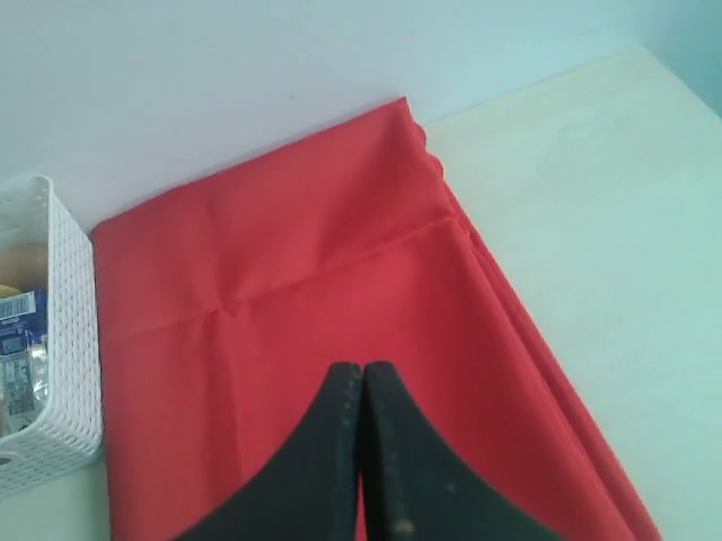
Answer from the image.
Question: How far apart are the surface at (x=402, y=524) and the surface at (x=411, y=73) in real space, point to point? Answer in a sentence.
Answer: In the real scene, the surface at (x=402, y=524) and the surface at (x=411, y=73) are separated by 448 mm, point to point.

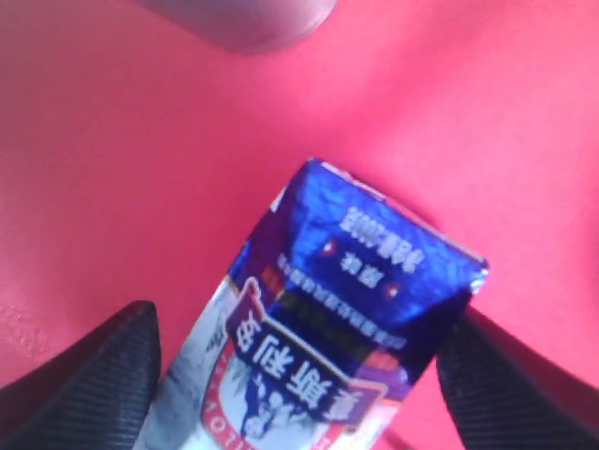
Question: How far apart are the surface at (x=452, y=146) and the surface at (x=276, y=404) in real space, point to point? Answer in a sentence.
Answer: In the real scene, the surface at (x=452, y=146) and the surface at (x=276, y=404) are separated by 86 mm, point to point.

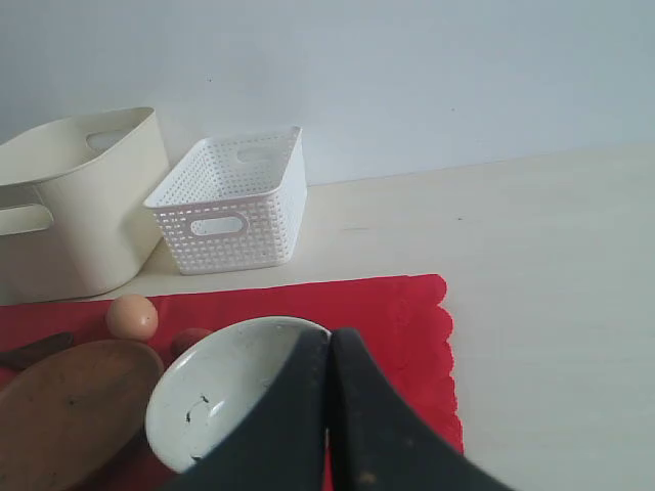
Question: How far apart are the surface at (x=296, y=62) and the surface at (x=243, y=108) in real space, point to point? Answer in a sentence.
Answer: In the real scene, the surface at (x=296, y=62) and the surface at (x=243, y=108) are separated by 95 mm, point to point.

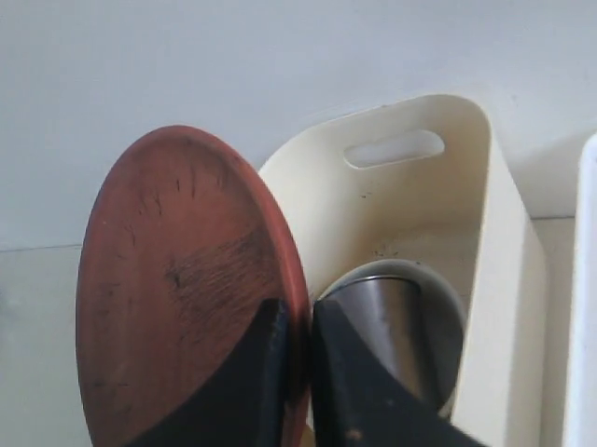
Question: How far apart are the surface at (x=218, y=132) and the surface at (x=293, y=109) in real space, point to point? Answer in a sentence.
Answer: In the real scene, the surface at (x=218, y=132) and the surface at (x=293, y=109) are separated by 87 mm, point to point.

